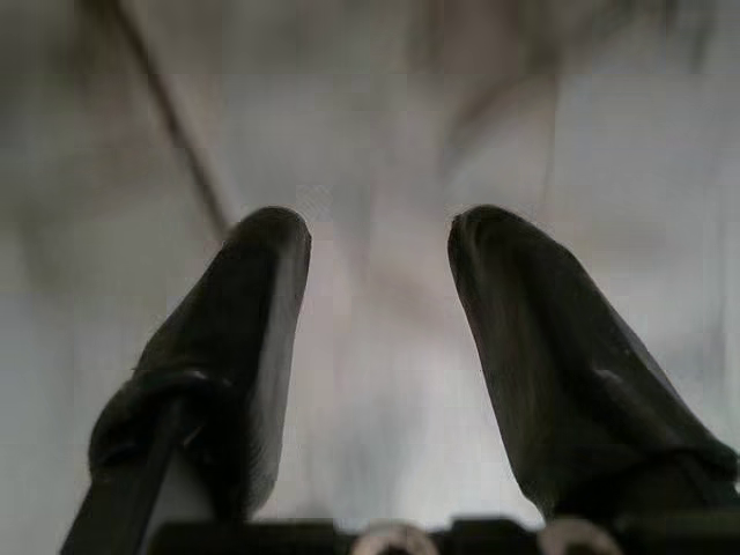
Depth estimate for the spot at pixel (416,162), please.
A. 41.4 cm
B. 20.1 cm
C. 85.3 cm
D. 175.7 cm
C
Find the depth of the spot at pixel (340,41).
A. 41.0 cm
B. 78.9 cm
B
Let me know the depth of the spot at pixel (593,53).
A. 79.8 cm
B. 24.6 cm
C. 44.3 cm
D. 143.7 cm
A
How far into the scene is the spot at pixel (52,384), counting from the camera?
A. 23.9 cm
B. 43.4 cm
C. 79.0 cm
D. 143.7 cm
C
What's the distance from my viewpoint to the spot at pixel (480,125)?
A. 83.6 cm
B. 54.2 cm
A
